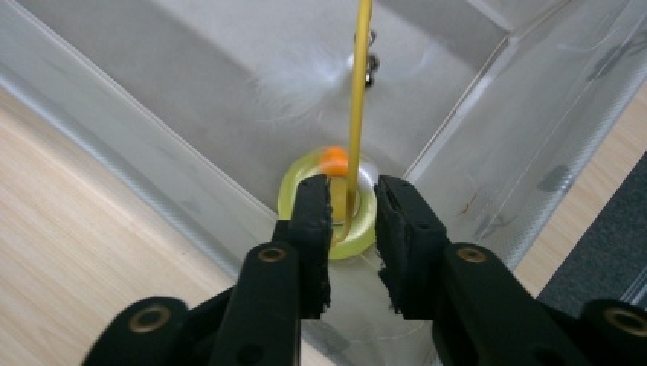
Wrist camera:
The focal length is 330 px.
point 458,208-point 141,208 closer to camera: point 458,208
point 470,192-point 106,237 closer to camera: point 470,192
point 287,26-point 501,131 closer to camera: point 501,131
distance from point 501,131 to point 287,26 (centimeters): 22
